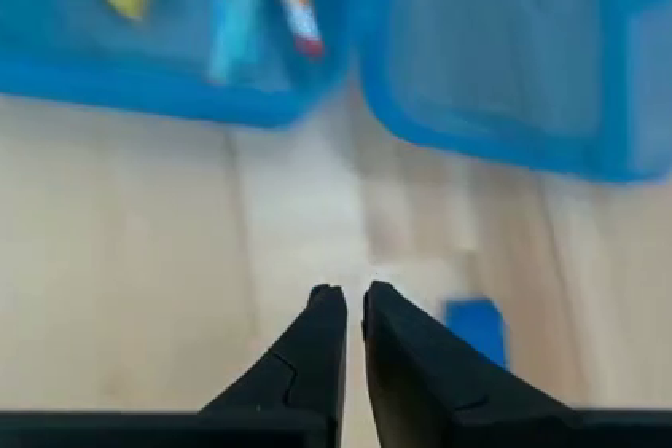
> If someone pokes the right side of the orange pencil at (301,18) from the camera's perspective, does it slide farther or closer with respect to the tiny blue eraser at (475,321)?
farther
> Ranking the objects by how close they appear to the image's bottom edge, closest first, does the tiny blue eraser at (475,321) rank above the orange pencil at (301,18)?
yes
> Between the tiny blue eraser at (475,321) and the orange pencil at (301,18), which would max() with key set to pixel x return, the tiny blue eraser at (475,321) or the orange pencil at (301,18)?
the tiny blue eraser
